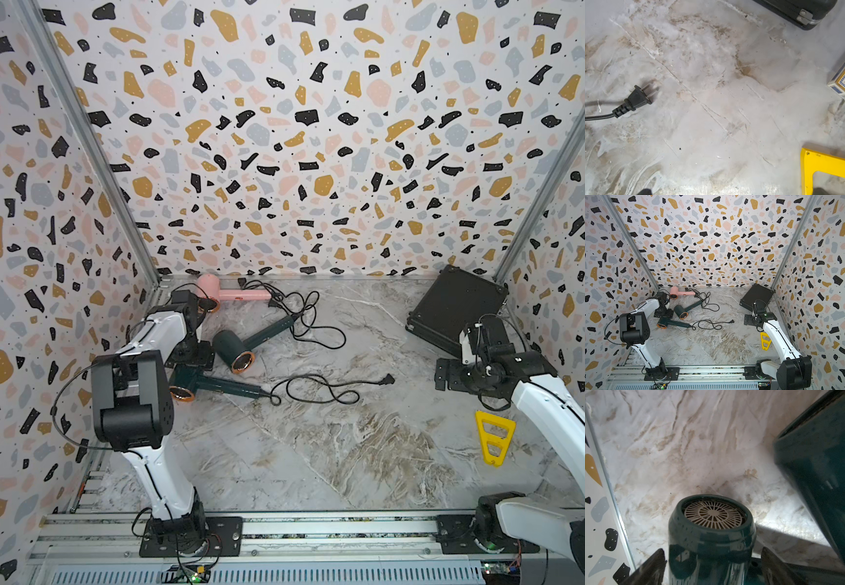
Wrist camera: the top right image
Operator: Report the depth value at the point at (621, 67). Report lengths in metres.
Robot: 0.254
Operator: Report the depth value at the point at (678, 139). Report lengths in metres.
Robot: 0.237
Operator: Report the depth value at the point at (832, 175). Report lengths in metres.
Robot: 0.195
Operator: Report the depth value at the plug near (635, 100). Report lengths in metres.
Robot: 0.234
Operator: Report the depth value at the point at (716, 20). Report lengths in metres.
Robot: 0.233
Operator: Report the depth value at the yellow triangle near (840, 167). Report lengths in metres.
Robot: 0.185
